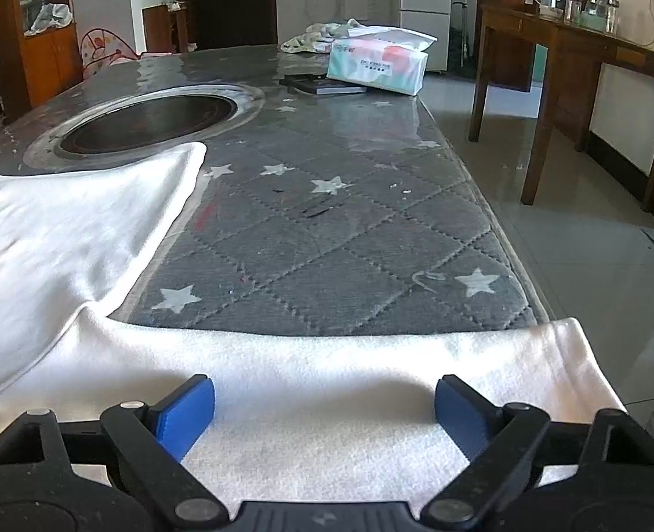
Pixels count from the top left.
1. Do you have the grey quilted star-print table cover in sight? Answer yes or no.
yes
